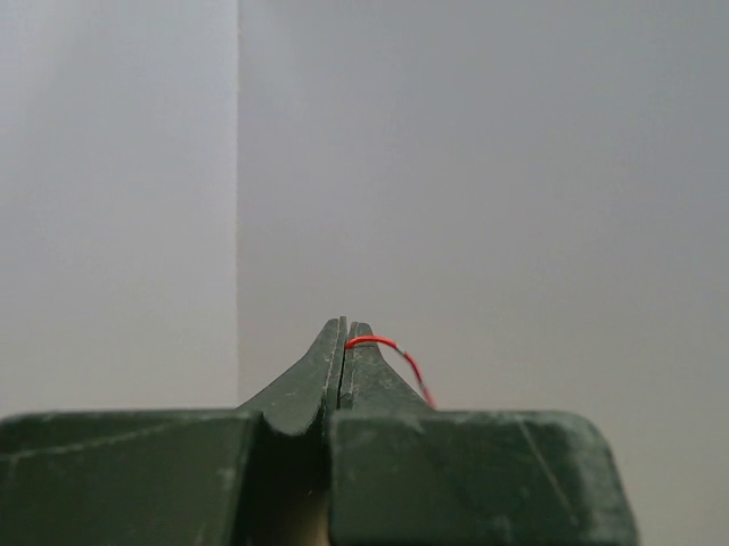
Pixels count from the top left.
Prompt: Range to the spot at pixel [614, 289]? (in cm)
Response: Its depth is about 57.6 cm.

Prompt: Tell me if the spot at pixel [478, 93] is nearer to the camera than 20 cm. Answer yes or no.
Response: No.

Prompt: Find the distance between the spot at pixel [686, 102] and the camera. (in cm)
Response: It's 47.5 cm away.

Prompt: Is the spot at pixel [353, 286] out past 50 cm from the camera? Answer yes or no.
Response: Yes.

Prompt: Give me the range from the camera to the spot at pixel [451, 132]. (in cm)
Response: It's about 54.1 cm away.

